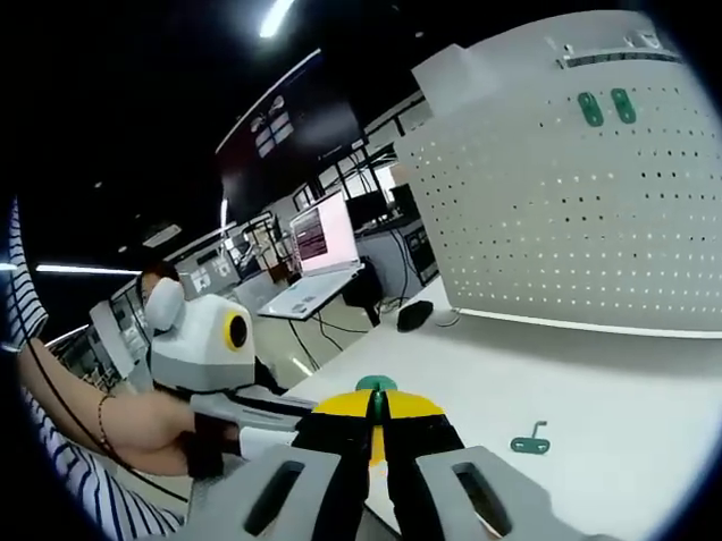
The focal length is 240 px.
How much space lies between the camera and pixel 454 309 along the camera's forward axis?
1.631 ft

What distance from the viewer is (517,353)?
294mm

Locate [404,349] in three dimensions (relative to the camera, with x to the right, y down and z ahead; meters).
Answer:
(0.084, 0.154, 0.442)

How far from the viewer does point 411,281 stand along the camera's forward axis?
2529mm

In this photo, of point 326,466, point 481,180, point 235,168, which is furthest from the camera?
point 235,168

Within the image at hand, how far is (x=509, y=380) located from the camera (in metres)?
0.258

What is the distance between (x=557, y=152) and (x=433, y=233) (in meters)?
0.280

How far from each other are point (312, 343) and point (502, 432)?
2.501 metres

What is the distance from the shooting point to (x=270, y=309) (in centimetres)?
73.0

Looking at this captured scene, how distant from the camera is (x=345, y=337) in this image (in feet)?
7.717

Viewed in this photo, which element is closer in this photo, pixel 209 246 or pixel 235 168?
pixel 235 168

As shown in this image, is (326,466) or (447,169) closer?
(326,466)

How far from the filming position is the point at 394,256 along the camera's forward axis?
8.301 ft

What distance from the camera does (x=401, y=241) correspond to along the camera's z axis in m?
2.466

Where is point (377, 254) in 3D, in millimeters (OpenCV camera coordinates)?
(184, -178, 2677)

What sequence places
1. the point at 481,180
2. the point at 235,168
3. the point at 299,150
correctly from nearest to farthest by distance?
the point at 481,180 → the point at 299,150 → the point at 235,168

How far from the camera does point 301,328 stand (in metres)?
3.038

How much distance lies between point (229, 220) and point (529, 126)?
6100 millimetres

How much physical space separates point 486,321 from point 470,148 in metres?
0.311

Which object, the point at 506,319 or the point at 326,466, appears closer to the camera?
the point at 326,466

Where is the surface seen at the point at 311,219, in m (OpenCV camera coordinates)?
(-0.174, -0.179, 0.819)

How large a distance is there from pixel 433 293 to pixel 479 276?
23.4cm

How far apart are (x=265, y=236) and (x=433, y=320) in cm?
449.0
